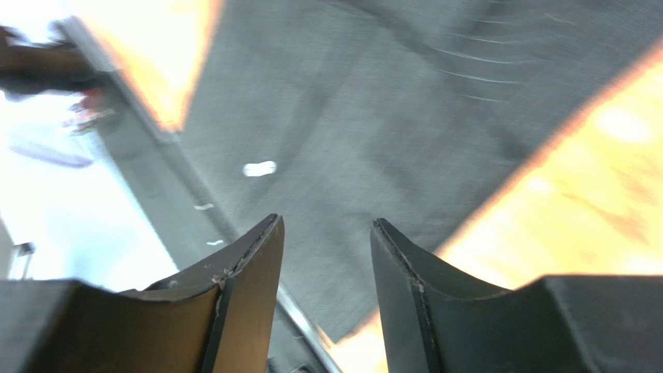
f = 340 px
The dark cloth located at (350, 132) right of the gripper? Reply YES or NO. YES
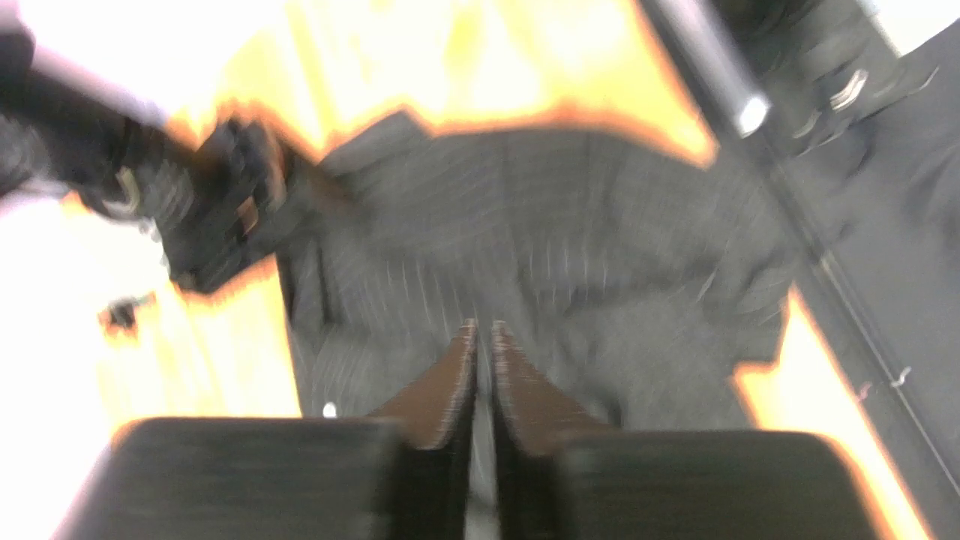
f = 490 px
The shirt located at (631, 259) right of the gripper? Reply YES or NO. YES
